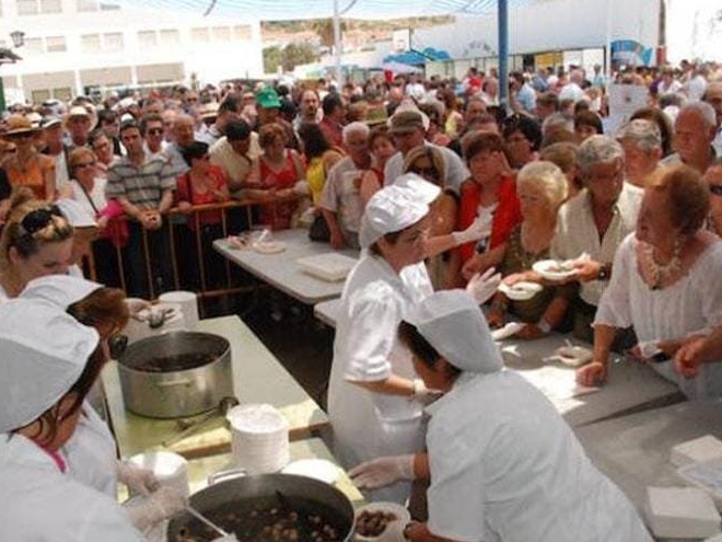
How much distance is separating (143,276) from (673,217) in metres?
4.49

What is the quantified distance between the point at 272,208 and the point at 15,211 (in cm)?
356

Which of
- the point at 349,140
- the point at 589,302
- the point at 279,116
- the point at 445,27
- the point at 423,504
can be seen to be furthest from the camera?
the point at 445,27

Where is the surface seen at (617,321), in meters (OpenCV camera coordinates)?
(1.11, 0.22, 3.39)

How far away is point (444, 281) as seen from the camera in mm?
4857

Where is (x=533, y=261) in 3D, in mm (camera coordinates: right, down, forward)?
(880, -50, 3985)

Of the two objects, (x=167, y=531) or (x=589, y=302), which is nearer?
(x=167, y=531)

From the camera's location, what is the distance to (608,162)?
3640 millimetres

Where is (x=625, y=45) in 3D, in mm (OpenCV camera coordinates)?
(7496, -6410, 22266)

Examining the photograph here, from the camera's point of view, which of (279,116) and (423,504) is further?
(279,116)

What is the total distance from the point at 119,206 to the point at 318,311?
2.51 meters

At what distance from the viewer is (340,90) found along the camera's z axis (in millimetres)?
15103

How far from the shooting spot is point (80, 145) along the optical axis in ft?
25.5

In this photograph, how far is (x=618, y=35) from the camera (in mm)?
23563

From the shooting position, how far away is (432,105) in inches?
354

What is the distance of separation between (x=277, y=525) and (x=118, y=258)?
4.43m

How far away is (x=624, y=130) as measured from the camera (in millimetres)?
4382

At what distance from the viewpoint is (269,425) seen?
2.60m

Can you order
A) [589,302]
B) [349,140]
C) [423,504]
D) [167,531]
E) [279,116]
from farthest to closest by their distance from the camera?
[279,116]
[349,140]
[589,302]
[423,504]
[167,531]

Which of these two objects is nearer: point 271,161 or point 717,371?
point 717,371

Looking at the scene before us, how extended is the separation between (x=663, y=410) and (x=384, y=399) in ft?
3.56

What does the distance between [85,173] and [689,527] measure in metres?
4.95

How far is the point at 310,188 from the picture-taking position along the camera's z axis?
6.34 meters
